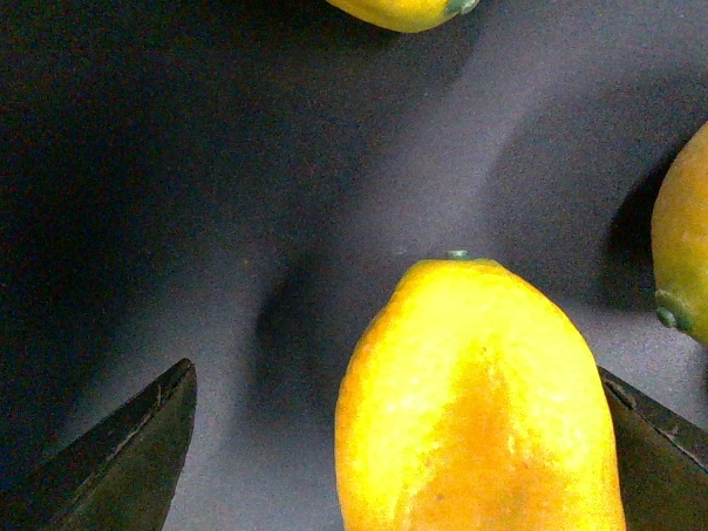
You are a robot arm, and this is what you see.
### I want the one farther from the camera, the lemon at x=478, y=412 or the spot at x=34, y=463. Tell me briefly.
I think the spot at x=34, y=463.

### I want the one farther from the camera, the spot at x=216, y=231 or the spot at x=81, y=438. Tell me briefly.
I think the spot at x=216, y=231.

### I want the one farther from the camera, the spot at x=26, y=347 or the spot at x=395, y=19. Tell me briefly.
I think the spot at x=26, y=347.

### Find the distance between the spot at x=148, y=136 and the camera. Tell me briefly.
Roughly 12.6 centimeters.

### Less than 20 centimeters between the lens and the spot at x=79, y=303?
yes

### Length of the straight line joining the spot at x=148, y=136 and the lemon at x=478, y=412? Tell me briefly.
Around 10.8 centimeters.

